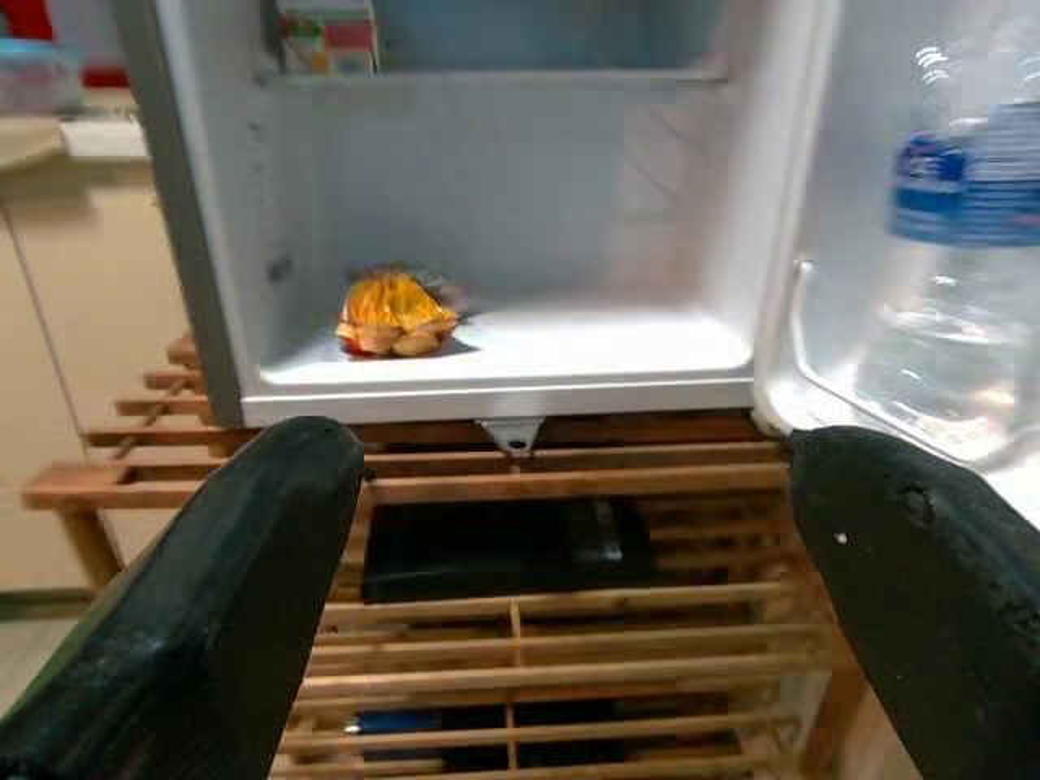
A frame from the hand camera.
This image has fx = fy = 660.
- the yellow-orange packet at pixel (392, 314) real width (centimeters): 8.2
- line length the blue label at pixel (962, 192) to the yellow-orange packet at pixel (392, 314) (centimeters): 33.3
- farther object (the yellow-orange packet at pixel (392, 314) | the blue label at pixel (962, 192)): yellow-orange packet
